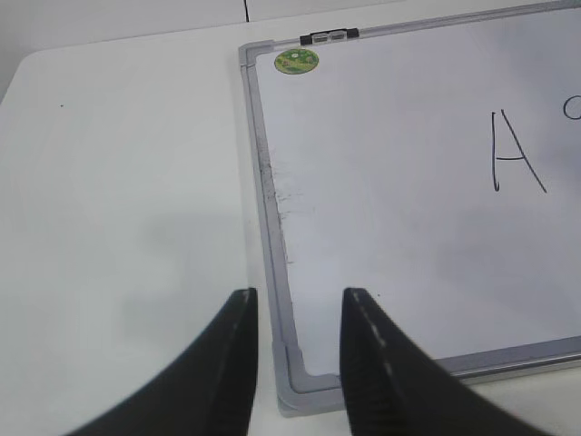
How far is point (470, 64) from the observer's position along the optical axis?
1.690ft

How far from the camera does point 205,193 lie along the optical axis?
42.8 centimetres

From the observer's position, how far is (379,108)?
0.480 meters

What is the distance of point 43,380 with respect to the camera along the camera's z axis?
0.326m

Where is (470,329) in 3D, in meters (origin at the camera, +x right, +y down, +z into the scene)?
(0.128, 0.090, 0.319)

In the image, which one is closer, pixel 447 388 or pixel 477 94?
pixel 447 388

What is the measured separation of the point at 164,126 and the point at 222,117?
0.213 feet

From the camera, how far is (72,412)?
0.309 meters

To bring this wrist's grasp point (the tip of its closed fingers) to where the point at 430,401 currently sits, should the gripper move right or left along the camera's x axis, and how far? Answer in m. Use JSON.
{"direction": "right", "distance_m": 0.019}

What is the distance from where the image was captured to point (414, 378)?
0.076 m

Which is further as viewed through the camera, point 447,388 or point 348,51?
point 348,51

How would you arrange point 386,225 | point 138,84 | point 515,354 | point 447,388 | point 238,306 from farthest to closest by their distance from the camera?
point 138,84 > point 386,225 > point 515,354 > point 238,306 > point 447,388

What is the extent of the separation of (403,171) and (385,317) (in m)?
0.340

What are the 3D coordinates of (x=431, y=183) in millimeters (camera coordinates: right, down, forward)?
(129, -18, 409)

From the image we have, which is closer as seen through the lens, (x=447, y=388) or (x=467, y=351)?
(x=447, y=388)

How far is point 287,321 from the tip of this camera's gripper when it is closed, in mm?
221

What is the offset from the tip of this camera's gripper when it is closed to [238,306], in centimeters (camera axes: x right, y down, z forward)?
(-1.4, -0.8, -1.7)

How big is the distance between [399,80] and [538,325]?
0.300 m

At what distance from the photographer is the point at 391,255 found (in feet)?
1.191

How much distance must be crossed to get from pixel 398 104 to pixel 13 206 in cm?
40.4

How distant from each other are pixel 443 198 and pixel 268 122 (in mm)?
199

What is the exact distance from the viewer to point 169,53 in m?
0.592

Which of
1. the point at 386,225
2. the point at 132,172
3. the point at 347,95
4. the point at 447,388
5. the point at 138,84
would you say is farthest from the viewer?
the point at 138,84

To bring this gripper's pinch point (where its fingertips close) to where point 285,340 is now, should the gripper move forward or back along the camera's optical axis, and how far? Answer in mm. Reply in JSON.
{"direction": "forward", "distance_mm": 203}

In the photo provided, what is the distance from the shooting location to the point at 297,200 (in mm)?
409

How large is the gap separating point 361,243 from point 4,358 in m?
0.289

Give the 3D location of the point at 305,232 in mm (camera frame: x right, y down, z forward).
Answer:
(13, 26, 385)
